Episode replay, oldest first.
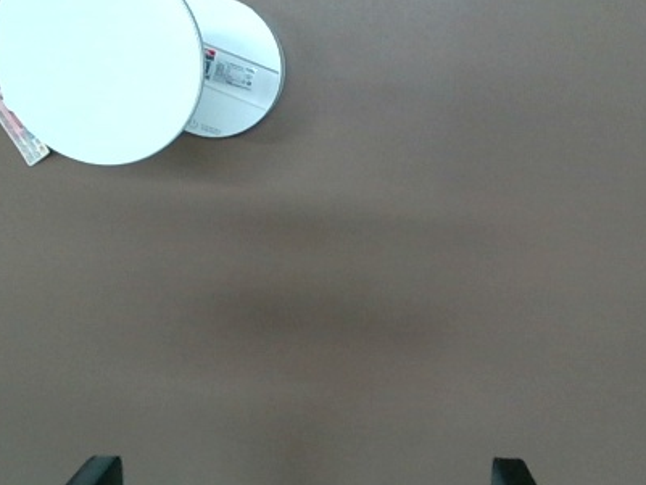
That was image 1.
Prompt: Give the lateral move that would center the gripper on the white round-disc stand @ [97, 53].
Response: 5.0 inches to the left.

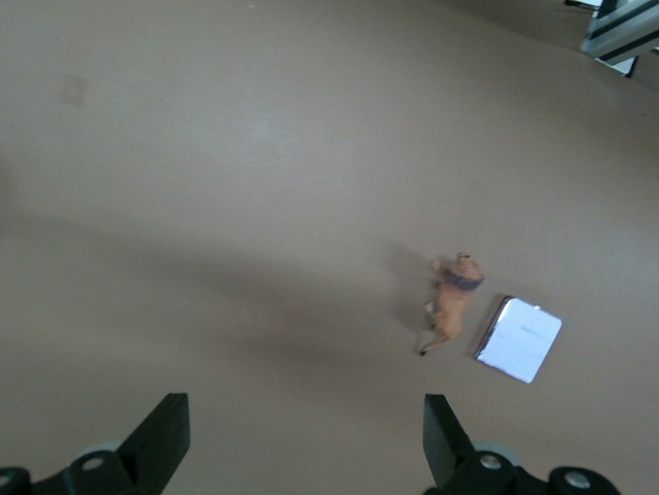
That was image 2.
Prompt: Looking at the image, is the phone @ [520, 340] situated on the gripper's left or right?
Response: Right.

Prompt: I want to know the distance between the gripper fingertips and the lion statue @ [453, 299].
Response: 11.2 inches.

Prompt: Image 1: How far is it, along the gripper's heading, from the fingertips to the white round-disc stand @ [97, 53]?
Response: 7.4 inches.

